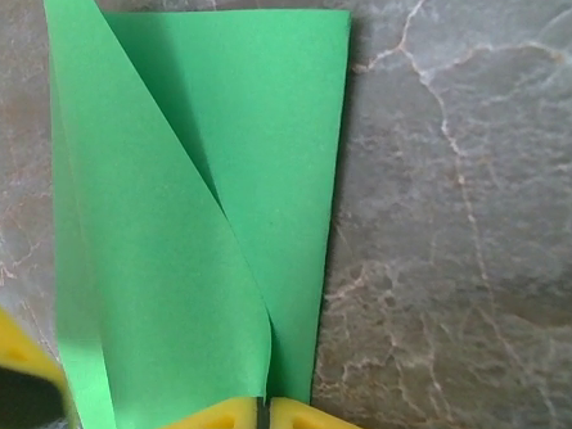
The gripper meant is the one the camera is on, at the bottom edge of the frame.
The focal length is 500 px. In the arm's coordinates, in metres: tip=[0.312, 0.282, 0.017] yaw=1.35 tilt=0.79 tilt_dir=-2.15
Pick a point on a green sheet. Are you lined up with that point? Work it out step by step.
Green sheet: pixel (196, 121)
Where the gripper would land if lowered vertically: (276, 418)
Offset right in the picture ≈ -0.016 m
Offset up in the picture ≈ 0.055 m
Picture right, in the arm's axes = (cos(yaw), sin(yaw)) = (cos(1.35), sin(1.35)) = (0.219, 0.976)
Picture up, in the arm's axes = (-sin(yaw), cos(yaw)) = (-0.976, 0.219)
Move = offset right × picture right + offset up × picture up = -0.016 × (0.219, 0.976) + 0.055 × (-0.976, 0.219) = (-0.057, -0.004) m
Goal = tip + move = (0.312, 0.282) + (-0.057, -0.004) = (0.255, 0.278) m
Distance to move = √((-0.057)² + (-0.004)²) = 0.057 m
Lined up (within 0.02 m)? 0.057 ≥ 0.02, so no
